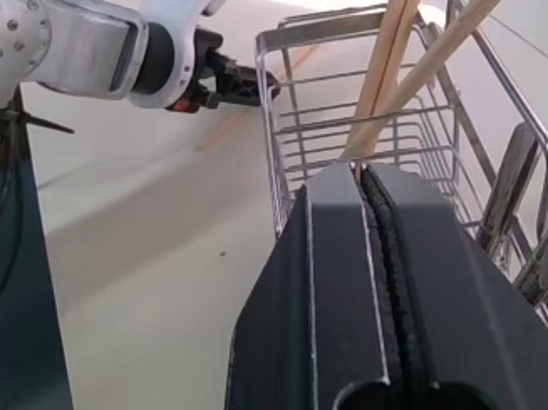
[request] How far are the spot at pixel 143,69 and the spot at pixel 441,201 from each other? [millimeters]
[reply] 337
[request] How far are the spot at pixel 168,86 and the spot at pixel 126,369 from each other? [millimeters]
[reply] 170
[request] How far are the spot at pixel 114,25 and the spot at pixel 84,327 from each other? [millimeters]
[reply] 178
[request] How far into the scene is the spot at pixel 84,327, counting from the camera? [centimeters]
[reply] 39.7
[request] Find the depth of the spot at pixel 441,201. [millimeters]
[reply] 80
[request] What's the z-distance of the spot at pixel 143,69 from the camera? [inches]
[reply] 15.4
